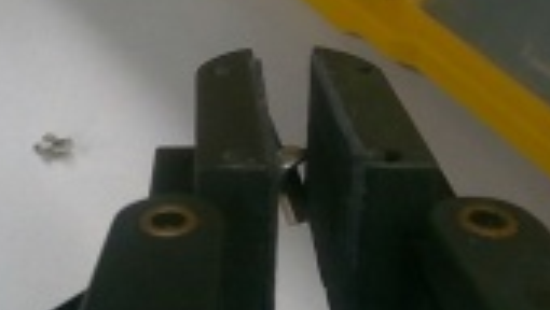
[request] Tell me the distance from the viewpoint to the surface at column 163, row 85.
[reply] 27.1 centimetres
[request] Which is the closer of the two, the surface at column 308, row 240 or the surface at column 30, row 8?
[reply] the surface at column 308, row 240
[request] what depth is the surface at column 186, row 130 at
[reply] 26.1 centimetres
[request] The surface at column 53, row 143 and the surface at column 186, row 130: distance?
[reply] 4.9 centimetres
